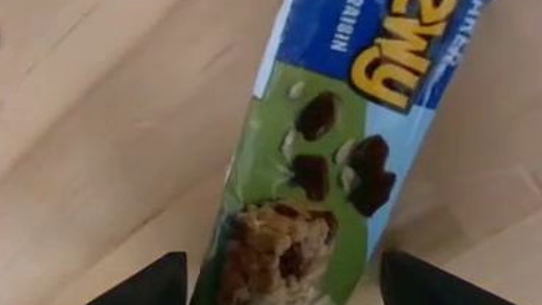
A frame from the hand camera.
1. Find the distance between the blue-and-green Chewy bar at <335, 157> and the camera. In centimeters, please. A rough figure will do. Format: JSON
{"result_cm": 8}
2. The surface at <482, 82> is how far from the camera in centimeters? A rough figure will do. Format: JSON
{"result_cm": 9}
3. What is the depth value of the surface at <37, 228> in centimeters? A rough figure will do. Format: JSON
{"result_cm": 10}
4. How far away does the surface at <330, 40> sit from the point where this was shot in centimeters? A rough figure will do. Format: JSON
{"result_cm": 8}
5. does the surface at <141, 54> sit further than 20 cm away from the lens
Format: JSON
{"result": false}
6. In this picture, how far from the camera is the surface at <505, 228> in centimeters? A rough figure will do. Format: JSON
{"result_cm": 10}
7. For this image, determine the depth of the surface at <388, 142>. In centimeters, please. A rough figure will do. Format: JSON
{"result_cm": 8}
